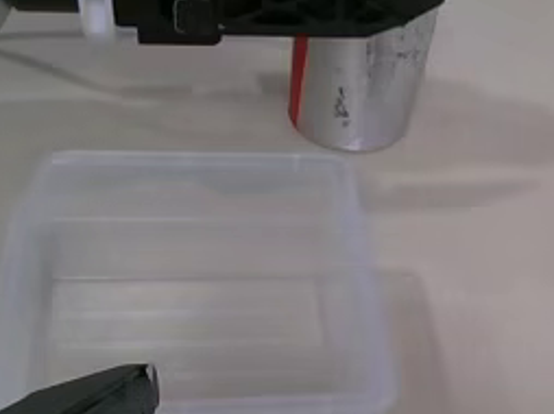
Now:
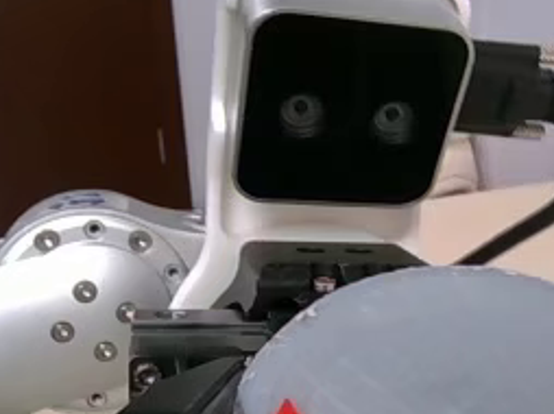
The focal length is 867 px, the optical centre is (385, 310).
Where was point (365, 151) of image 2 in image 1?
out of view
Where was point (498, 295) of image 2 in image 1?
moved
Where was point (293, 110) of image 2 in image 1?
out of view
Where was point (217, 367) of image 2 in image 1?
on the gripper
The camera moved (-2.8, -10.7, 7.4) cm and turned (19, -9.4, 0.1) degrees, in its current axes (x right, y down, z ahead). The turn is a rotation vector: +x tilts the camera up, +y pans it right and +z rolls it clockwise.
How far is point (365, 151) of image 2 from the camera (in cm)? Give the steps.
Match in image 1: out of view, so can't triangulate
Depth by eye ≈ 16.2 cm
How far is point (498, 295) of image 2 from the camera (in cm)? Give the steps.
Match in image 1: it moved, so can't triangulate
Depth by eye ≈ 9.8 cm
